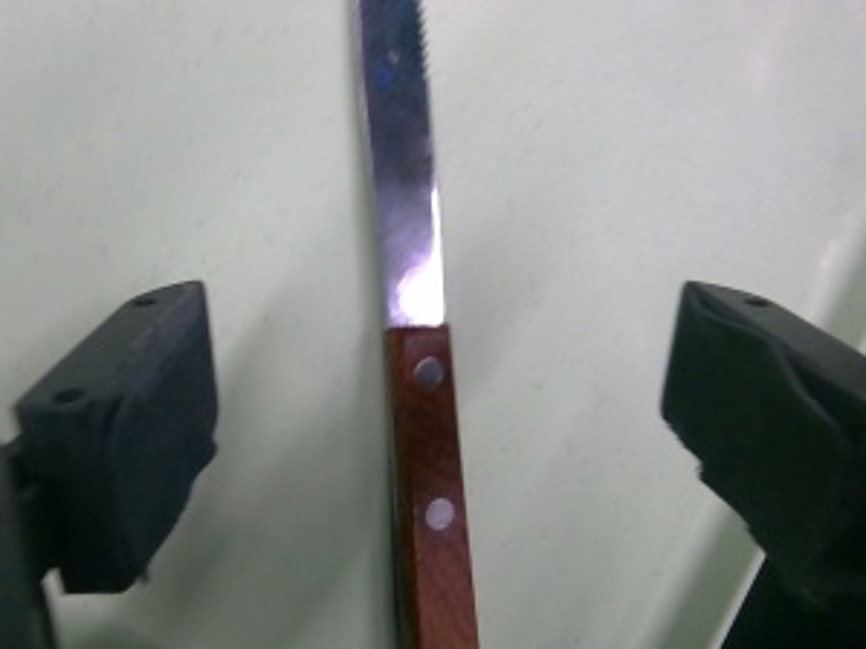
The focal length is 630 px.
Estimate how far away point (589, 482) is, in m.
0.147
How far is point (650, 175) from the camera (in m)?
0.157
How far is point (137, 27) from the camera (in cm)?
11.7
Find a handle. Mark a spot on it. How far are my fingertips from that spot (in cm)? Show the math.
Where the fingertips would meet: pixel (453, 359), depth ≈ 11.2 cm
Handle: pixel (430, 485), depth ≈ 12.4 cm
Ahead = object depth - fingertip depth = 12.4 - 11.2 = 1.2 cm
Right of the fingertips ≈ -0.3 cm
Down from the fingertips ≈ 2.5 cm
Straight-line distance = √(ahead² + right² + down²) = √(1.2² + (-0.3)² + 2.5²) = 2.8 cm
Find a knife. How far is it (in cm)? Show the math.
Location: (435, 615)
Edges: (386, 350), (449, 344)
Apparent span = √((449 - 386)² + (350 - 344)²) = 63 px
Actual span ≈ 1.3 cm
Distance from the camera = focal length · actual span / apparent span = 630 · 1.3 / 63 = 13.0 cm
